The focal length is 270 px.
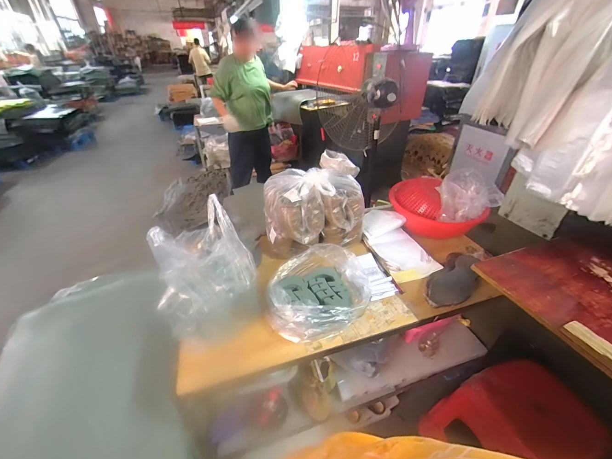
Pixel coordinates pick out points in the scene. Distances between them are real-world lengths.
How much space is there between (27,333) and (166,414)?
647 millimetres

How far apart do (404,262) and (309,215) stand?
0.437m

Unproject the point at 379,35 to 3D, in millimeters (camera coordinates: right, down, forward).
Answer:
(563, -1491, 2063)

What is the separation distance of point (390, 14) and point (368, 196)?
135.5cm

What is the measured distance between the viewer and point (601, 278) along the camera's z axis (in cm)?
71.2

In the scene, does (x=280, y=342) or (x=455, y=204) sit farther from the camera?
(x=455, y=204)

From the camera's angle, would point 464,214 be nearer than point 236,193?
Yes

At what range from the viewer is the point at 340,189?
1072 millimetres

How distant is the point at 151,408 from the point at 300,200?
2.981 ft

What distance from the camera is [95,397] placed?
0.884 m

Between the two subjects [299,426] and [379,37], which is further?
[379,37]

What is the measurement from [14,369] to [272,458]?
0.980 m

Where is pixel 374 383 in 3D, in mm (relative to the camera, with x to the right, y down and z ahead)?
(276, 625, 1085)

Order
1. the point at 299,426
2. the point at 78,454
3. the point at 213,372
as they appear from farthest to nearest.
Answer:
the point at 299,426, the point at 78,454, the point at 213,372

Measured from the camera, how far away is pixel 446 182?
3.817 ft

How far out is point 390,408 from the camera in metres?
1.238

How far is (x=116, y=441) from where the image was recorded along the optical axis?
868 millimetres

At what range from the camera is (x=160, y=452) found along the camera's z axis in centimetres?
91.6

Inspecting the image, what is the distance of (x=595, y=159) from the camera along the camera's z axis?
2.315 ft

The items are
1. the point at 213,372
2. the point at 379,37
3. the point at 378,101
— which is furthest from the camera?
the point at 379,37

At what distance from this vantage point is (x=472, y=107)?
1.043 metres

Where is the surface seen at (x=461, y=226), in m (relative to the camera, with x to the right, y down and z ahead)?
(0.653, -0.011, 1.127)

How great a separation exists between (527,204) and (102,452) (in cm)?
160.8
